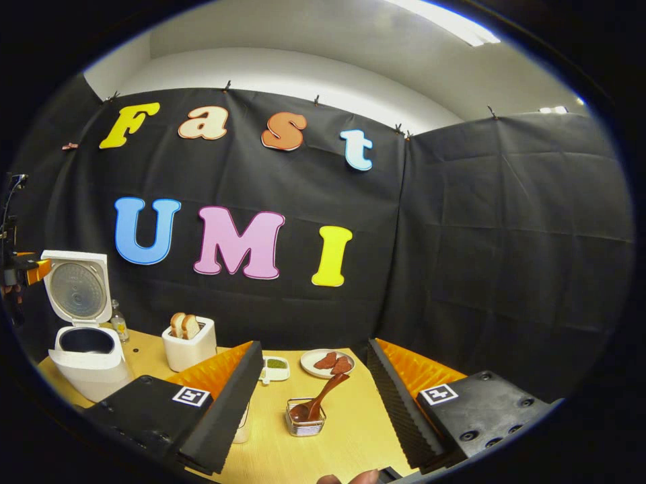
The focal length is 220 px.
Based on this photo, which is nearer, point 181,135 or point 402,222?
point 181,135

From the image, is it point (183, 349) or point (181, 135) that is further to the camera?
point (181, 135)

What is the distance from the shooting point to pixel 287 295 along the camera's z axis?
881 millimetres

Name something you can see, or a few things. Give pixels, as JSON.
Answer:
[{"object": "chopstick holder", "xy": [305, 425]}]

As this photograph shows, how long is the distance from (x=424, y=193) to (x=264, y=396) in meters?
1.184

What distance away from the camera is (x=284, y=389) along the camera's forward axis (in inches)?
19.02

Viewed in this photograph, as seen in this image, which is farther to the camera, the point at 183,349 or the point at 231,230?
the point at 231,230

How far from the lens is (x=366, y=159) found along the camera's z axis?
40.78 inches

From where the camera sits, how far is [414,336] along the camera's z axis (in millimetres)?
879

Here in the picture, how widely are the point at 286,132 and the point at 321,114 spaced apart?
0.817 ft

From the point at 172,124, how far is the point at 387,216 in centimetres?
120.6

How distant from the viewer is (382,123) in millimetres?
1139

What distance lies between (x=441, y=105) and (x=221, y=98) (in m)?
2.022

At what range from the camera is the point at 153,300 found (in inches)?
26.25

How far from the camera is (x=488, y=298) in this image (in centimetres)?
64.3

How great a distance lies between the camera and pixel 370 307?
1.036 metres

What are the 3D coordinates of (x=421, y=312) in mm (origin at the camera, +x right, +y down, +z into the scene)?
(468, 372, 894)

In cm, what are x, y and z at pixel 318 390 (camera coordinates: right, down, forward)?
(-0.8, 49.6, 49.6)
